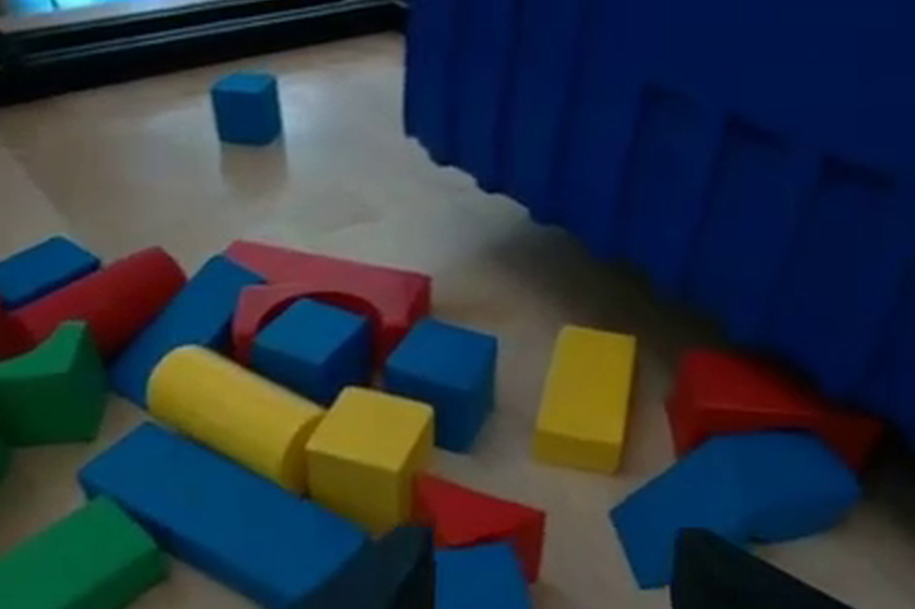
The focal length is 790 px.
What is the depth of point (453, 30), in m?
0.299
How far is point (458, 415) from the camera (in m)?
0.259
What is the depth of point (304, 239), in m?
0.371
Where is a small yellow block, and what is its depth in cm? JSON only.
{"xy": [372, 436], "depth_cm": 23.0}
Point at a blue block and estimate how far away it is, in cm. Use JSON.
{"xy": [227, 521], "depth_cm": 22.5}
